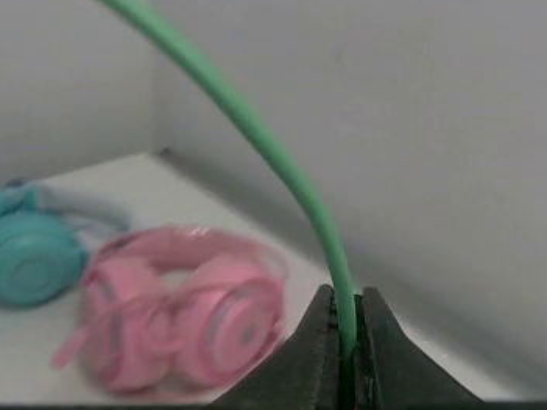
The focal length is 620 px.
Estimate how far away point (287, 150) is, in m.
0.77
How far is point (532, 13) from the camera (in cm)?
51.2
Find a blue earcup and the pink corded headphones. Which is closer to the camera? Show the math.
Blue earcup: pixel (24, 258), depth ≈ 52.5 cm
Pink corded headphones: pixel (145, 337), depth ≈ 43.9 cm
Compare the depths: 43.9 < 52.5
Answer: pink corded headphones
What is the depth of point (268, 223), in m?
0.75
